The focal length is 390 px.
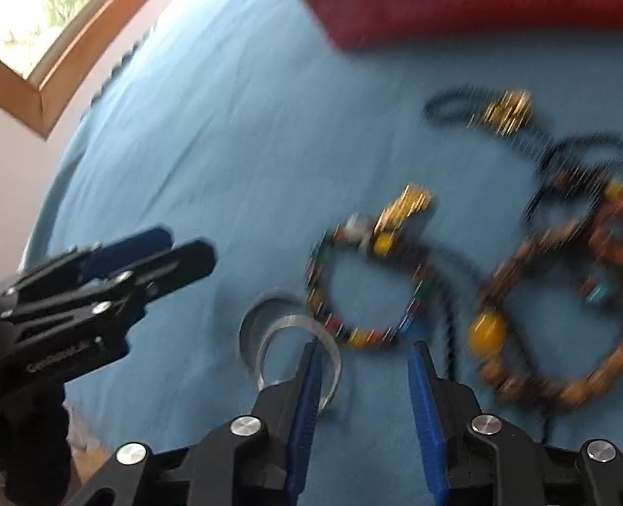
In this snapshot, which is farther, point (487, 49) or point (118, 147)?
point (118, 147)

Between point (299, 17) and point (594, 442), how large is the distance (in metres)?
0.39

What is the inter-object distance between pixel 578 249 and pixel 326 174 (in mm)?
142

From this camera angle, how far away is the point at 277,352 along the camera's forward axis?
0.19m

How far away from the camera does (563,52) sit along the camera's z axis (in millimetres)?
161

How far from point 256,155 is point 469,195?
15.5 cm

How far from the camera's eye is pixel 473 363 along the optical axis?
13.9 centimetres

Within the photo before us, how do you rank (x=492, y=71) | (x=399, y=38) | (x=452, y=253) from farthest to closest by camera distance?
(x=399, y=38), (x=492, y=71), (x=452, y=253)

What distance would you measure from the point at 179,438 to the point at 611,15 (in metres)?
0.35

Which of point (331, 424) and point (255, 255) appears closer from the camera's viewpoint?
point (331, 424)

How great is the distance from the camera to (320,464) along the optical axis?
157 millimetres

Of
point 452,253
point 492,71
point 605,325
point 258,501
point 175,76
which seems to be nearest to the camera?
point 258,501

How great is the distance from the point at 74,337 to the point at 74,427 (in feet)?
0.83

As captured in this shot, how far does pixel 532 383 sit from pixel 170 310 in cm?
22.5

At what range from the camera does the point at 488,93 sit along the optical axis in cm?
18.0

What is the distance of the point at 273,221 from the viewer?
0.23 meters

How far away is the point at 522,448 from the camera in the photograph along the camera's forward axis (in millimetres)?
64

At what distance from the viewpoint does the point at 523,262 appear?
0.14 meters

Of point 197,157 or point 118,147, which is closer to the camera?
point 197,157

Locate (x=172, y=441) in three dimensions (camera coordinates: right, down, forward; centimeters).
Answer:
(-9.1, 11.7, 21.2)

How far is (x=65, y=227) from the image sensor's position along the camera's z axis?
0.47 m

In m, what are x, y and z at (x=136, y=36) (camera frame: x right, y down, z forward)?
(-0.765, -0.892, 1.314)

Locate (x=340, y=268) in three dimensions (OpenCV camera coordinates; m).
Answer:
(0.015, 0.007, 0.190)
